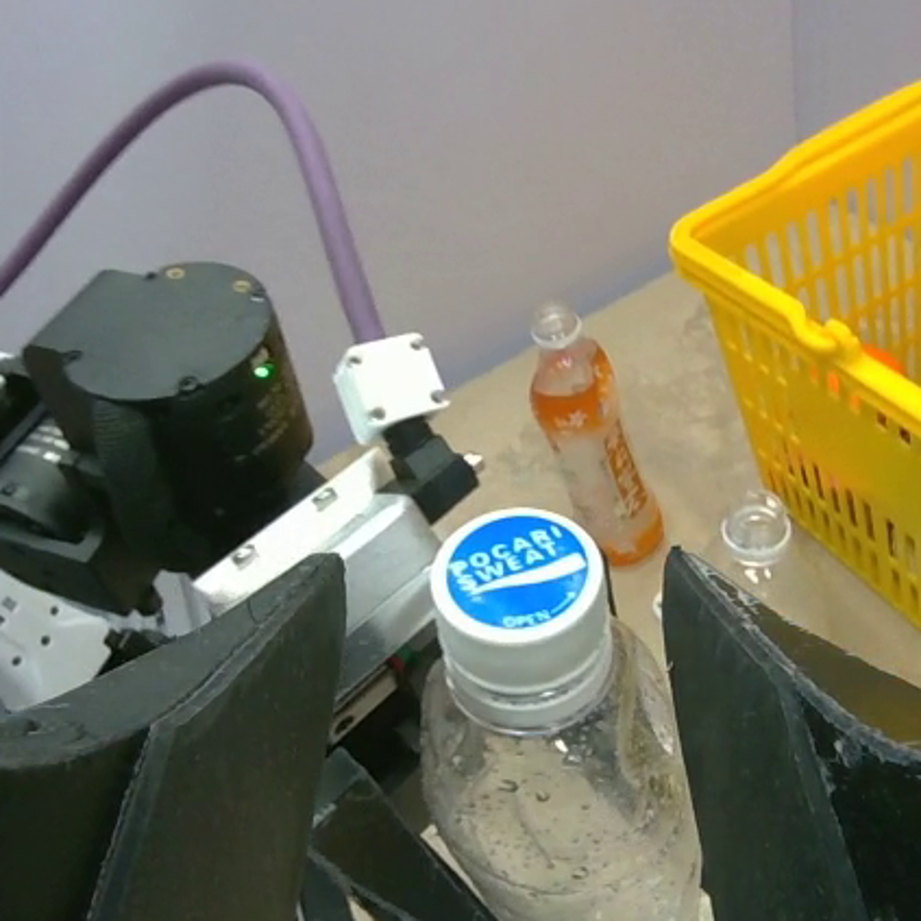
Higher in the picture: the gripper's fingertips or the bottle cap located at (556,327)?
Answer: The bottle cap located at (556,327).
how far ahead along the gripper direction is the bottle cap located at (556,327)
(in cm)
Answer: 31.7 centimeters.
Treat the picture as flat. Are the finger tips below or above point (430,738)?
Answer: Above.
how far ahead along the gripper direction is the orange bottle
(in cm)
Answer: 29.1 centimeters.
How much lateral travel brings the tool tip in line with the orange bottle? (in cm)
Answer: Right 4.2 centimeters.
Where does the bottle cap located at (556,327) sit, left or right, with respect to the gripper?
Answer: Right.
